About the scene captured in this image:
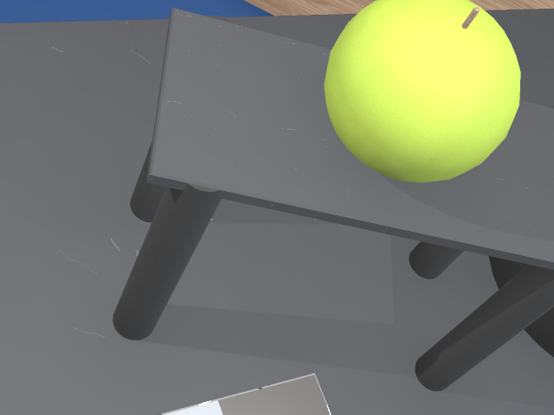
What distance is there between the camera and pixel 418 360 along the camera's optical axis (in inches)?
21.60

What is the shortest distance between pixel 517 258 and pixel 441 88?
0.11 meters

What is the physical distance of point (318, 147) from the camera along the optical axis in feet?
1.33

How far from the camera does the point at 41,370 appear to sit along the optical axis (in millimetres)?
473

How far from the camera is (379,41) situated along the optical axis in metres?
0.36

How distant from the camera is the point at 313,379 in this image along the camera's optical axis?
334mm

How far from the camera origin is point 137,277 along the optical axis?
1.472 feet

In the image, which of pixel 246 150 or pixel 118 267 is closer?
pixel 246 150

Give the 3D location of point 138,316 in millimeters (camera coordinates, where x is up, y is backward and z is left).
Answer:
(-58, -474, 73)

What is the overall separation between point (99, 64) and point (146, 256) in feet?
0.68

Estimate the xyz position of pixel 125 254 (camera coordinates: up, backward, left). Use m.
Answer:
(-0.027, -0.524, 0.088)

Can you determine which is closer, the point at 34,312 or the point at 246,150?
the point at 246,150

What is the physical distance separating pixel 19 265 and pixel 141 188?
0.264 feet

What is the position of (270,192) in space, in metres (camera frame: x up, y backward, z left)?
(0.006, -0.384, 0.003)

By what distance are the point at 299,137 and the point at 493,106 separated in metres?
0.09

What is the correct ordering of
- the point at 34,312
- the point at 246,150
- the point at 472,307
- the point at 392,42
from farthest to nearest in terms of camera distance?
the point at 472,307 > the point at 34,312 > the point at 246,150 > the point at 392,42

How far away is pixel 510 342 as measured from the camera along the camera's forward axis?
58.2 cm

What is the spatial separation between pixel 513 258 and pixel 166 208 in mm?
160

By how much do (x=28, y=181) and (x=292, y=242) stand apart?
6.47 inches

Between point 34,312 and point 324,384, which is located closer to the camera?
point 34,312

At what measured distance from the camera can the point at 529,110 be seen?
46.6 cm

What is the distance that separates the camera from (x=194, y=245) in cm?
41.7

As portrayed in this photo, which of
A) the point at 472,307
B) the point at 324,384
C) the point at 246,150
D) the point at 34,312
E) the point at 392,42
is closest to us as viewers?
the point at 392,42
